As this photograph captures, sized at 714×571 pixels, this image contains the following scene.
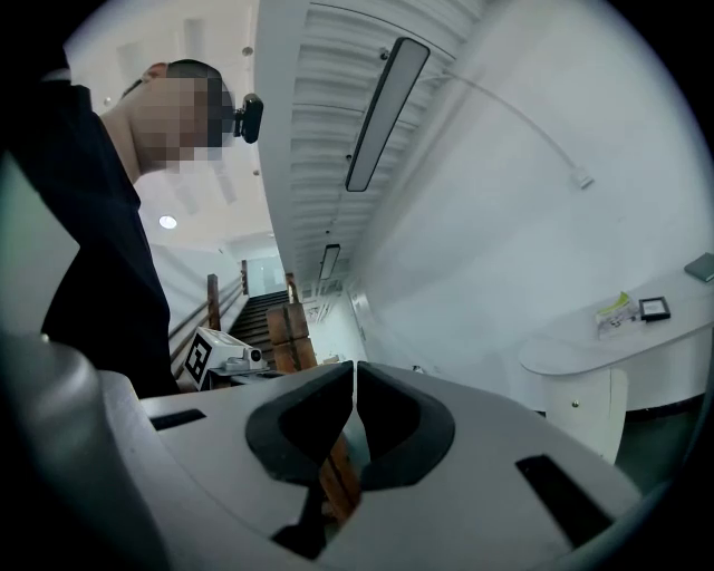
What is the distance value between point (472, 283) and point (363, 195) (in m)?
1.607

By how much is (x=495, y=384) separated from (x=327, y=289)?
4174 mm

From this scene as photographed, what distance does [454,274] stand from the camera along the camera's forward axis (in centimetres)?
131.0

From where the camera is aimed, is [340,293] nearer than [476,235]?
No

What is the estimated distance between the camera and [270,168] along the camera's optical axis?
1074 mm

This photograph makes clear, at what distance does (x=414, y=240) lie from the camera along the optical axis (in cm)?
168.7

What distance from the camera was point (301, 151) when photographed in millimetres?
1203

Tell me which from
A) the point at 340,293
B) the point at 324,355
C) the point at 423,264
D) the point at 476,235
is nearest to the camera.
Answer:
the point at 476,235

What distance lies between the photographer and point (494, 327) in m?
1.026

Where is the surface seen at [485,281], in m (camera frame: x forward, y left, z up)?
(1.055, -0.925, 0.015)

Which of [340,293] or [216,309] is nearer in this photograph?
[216,309]

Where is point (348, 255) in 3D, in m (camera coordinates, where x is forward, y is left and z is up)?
(3.475, 0.205, 0.578)

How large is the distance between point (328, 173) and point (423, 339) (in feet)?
6.892

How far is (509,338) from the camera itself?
919mm

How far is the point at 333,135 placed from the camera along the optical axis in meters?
1.151

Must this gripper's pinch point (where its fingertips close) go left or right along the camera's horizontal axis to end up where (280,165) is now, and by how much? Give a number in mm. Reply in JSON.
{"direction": "left", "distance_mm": 601}

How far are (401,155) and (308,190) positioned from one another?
41.85 inches

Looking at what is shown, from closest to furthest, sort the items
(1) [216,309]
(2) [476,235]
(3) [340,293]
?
1. (2) [476,235]
2. (1) [216,309]
3. (3) [340,293]

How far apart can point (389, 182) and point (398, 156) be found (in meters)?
0.328

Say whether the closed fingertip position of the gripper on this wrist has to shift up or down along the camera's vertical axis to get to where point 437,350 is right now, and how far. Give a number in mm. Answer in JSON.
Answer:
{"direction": "down", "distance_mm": 671}

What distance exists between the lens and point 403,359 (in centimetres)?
235.0

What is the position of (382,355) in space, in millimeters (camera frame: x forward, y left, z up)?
(3030, -447, -1356)

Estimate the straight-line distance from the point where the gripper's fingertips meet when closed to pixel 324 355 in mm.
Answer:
6752

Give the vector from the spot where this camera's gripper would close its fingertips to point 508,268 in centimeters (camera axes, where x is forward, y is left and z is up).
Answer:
(77.2, -97.6, 15.3)

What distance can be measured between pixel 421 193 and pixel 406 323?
154.5 centimetres

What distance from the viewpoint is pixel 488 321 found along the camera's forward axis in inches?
42.44

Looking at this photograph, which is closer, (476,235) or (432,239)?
(476,235)
